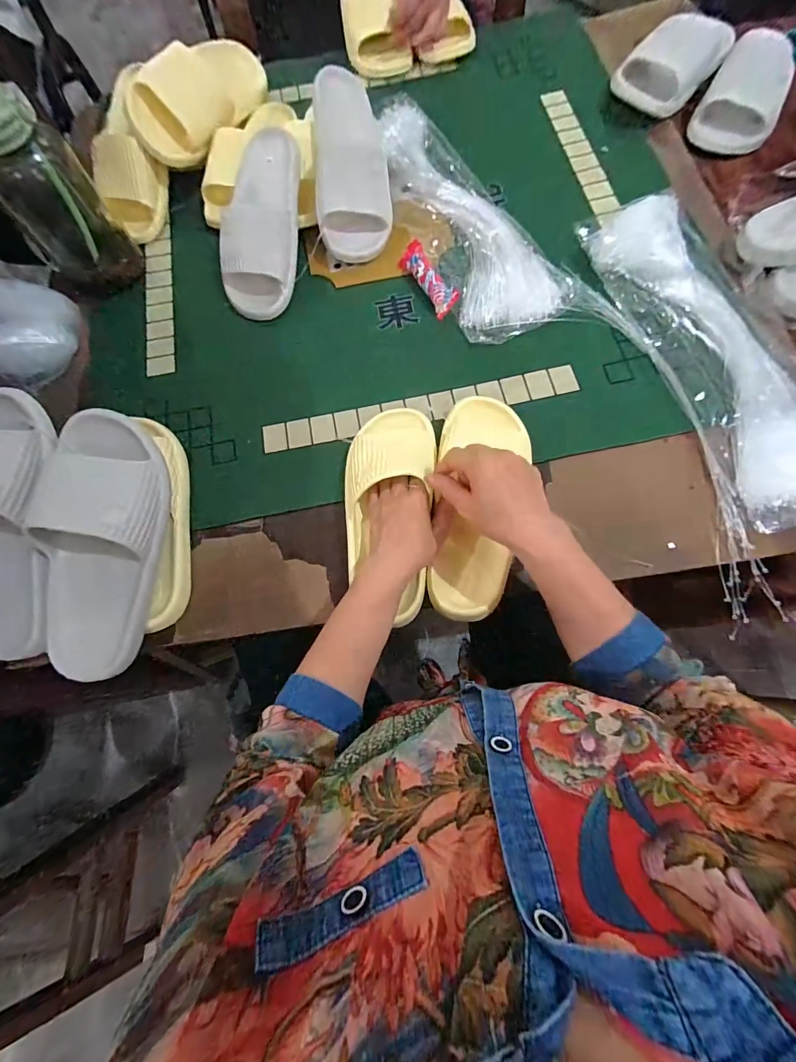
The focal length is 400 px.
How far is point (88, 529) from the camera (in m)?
0.356
